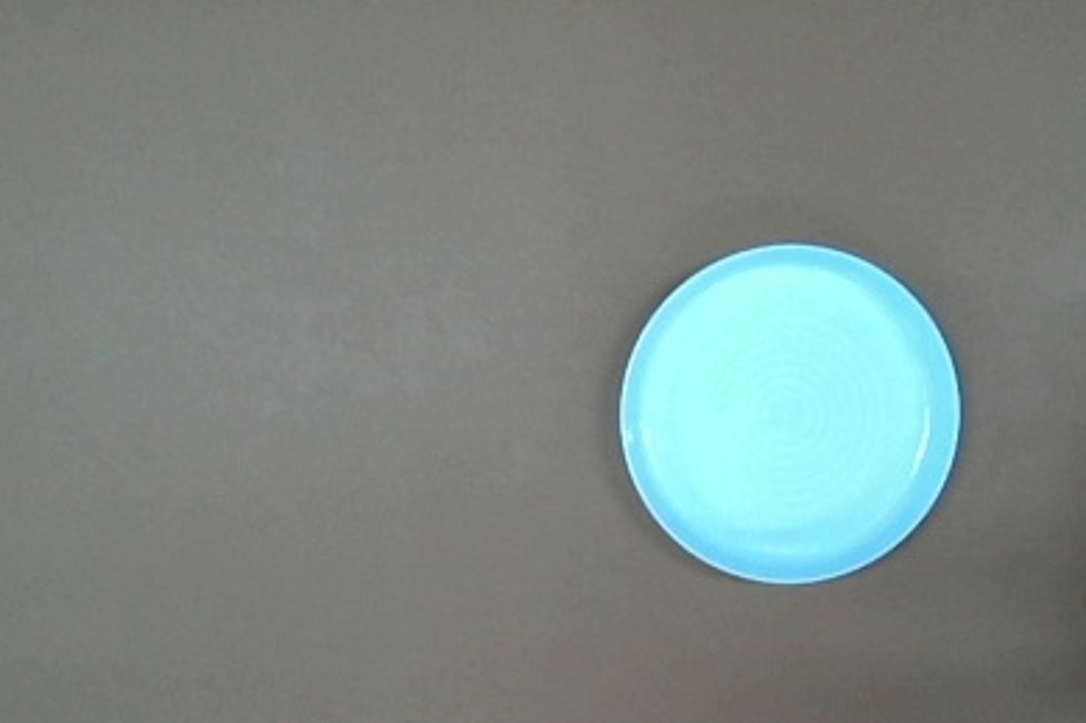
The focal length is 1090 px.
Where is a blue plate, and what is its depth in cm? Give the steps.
Pixel: (791, 414)
Opposite edges: (670, 535), (912, 293)
Size in pixels = sqrt((912 - 670)**2 + (535 - 293)**2) = 342 px
Real size ~ 18.9 cm
Depth = focal length * real size / size in pixels = 1090 * 18.9 / 342 = 60.2 cm
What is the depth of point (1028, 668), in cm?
62.4
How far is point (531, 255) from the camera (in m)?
0.609
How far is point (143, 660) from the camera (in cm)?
63.1
